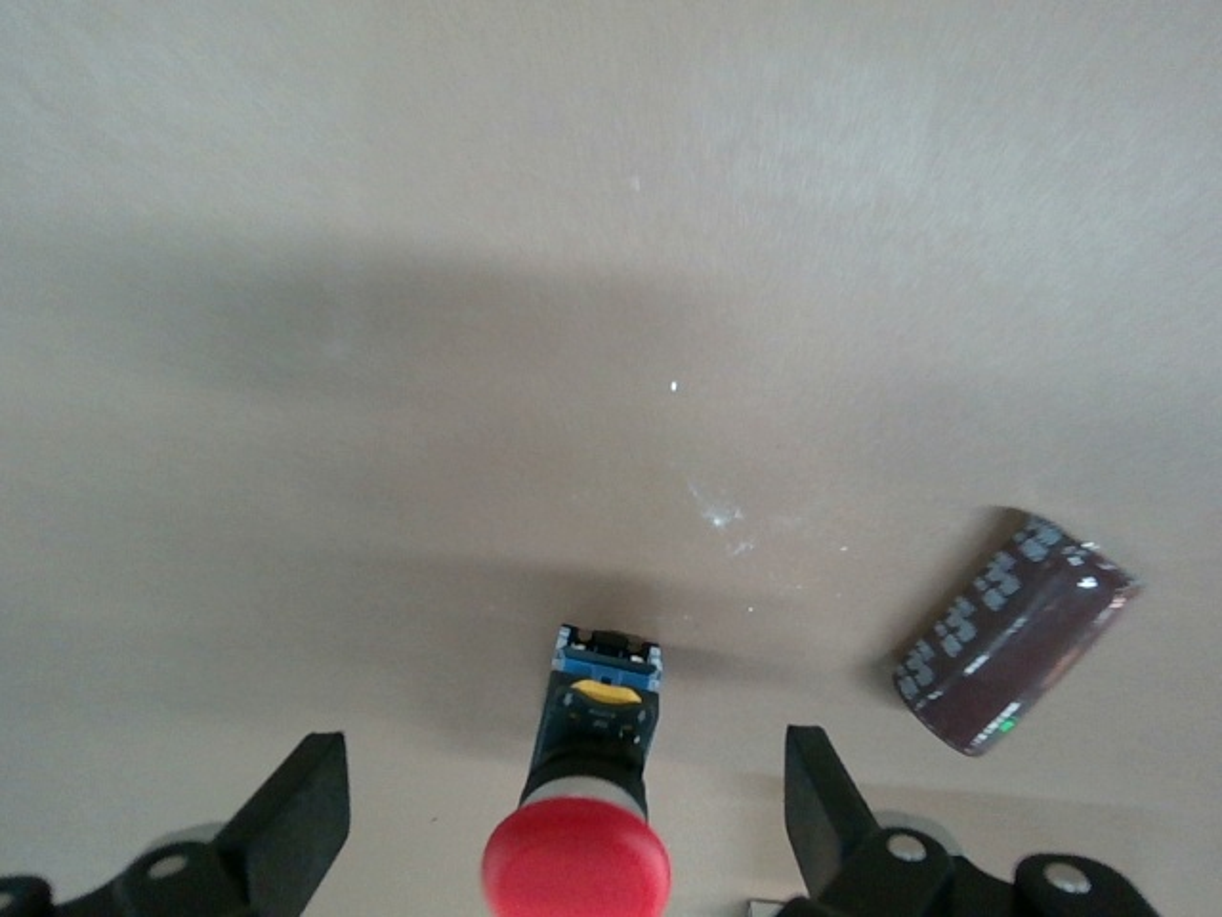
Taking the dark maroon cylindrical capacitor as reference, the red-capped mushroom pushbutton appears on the left side in the photo.
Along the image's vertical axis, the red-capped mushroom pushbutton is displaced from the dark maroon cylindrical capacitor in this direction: down.
